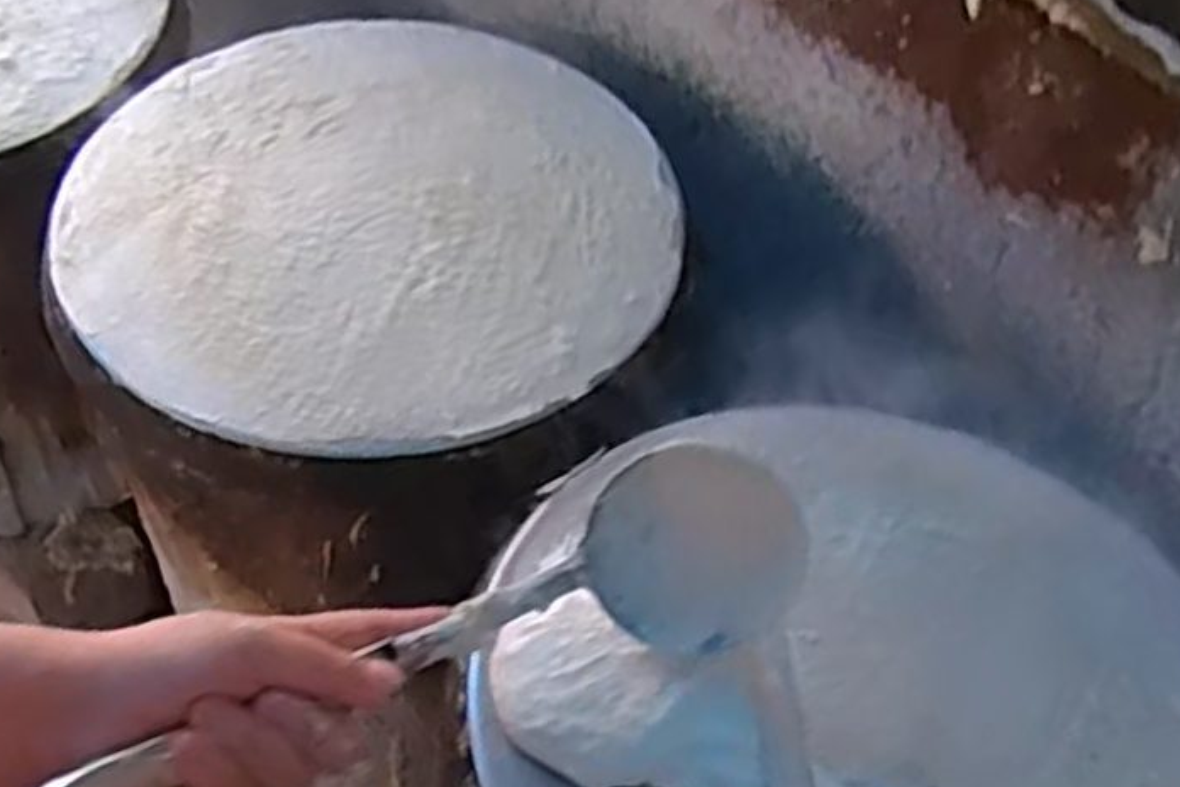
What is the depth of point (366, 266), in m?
0.729
